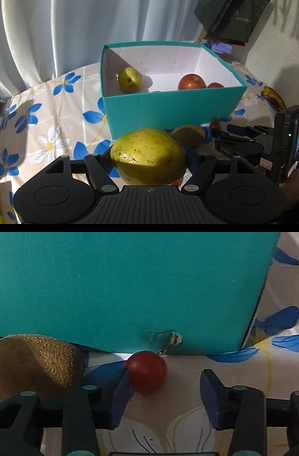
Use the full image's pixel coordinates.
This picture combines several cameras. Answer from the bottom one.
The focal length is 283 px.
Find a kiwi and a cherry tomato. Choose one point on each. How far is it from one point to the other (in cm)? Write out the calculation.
Kiwi: at (34, 365), depth ≈ 14.5 cm
Cherry tomato: at (147, 369), depth ≈ 16.3 cm
Offset in the image plane ≈ 6.4 cm
Depth offset = 16.3 - 14.5 = 1.8 cm
Distance = √(offset in the image plane² + depth offset²) = √(6.4² + 1.8²) = 6.6 cm
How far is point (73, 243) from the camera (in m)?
0.132
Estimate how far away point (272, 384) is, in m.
0.180
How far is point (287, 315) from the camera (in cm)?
23.1
